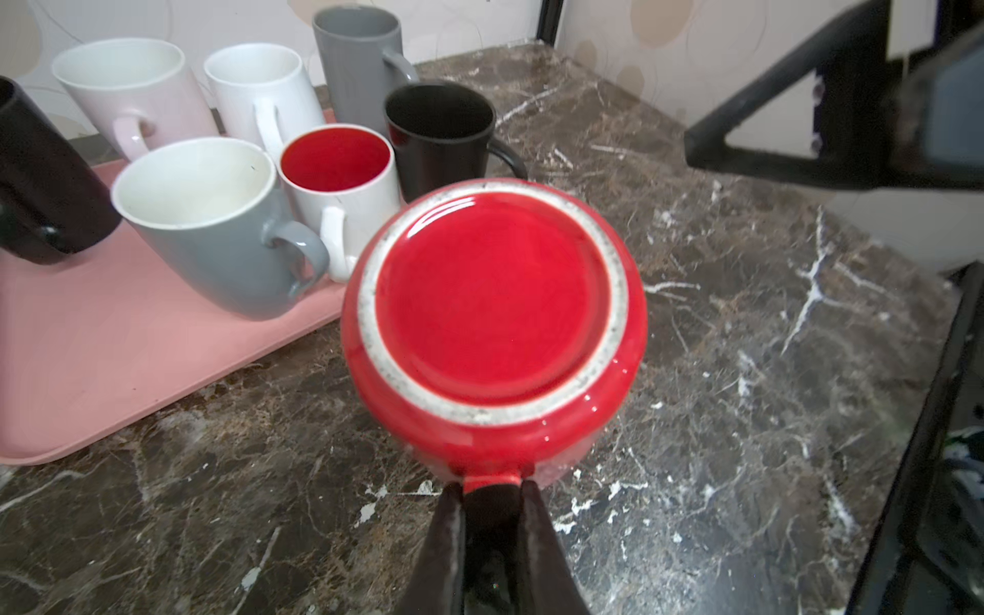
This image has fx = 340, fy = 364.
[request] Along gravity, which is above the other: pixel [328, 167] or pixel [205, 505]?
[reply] pixel [328, 167]
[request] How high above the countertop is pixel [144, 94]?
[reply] 0.099 m
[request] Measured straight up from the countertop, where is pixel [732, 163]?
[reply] 0.169 m
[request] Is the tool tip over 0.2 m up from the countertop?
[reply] no
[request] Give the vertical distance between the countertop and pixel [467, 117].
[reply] 0.086 m
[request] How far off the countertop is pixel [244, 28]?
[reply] 0.052 m
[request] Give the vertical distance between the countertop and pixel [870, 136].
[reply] 0.185 m
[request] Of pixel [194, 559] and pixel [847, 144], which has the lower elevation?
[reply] pixel [194, 559]
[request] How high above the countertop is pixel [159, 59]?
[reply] 0.096 m
